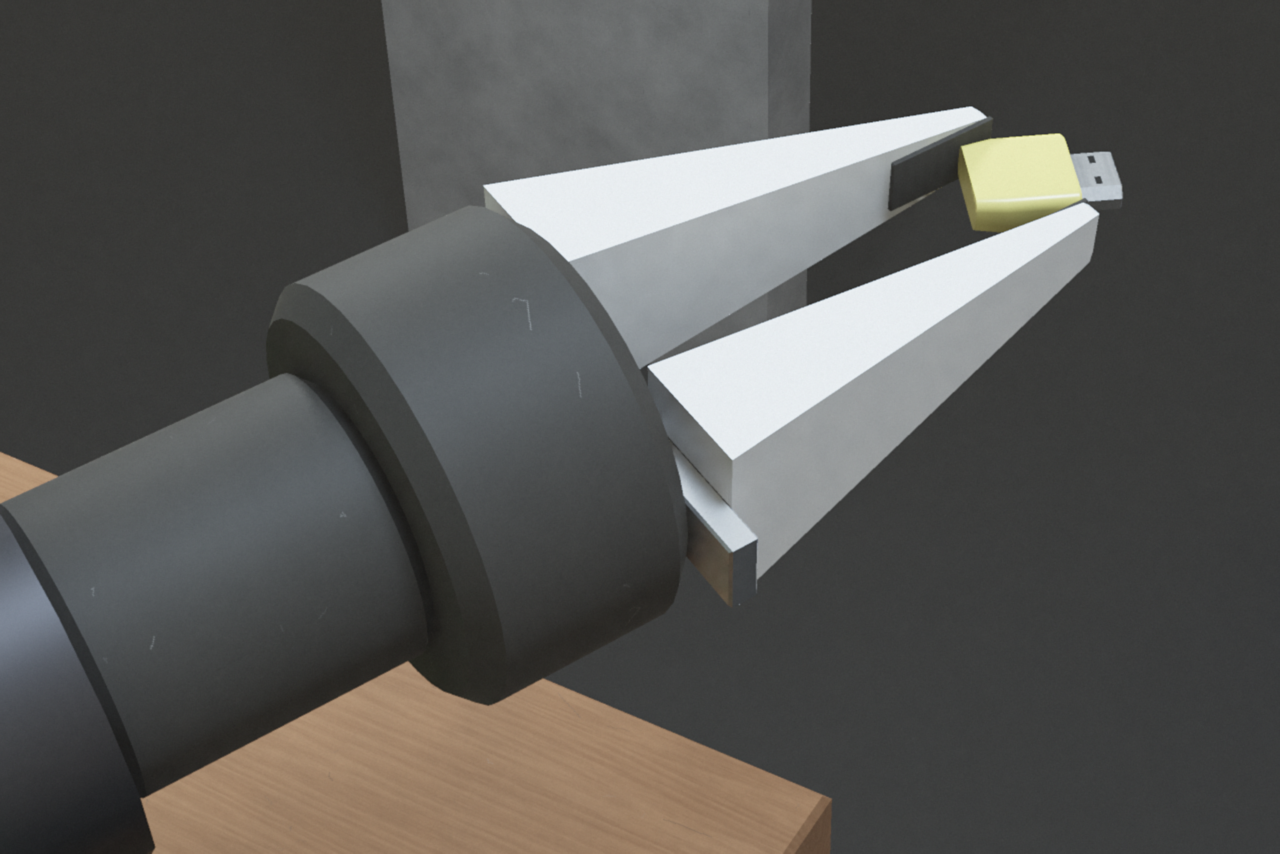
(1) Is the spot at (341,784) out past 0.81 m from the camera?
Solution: no
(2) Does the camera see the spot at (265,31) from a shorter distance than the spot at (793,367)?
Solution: no
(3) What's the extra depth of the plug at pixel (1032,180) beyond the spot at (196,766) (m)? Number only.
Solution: 0.070
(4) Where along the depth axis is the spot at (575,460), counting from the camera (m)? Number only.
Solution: 0.379
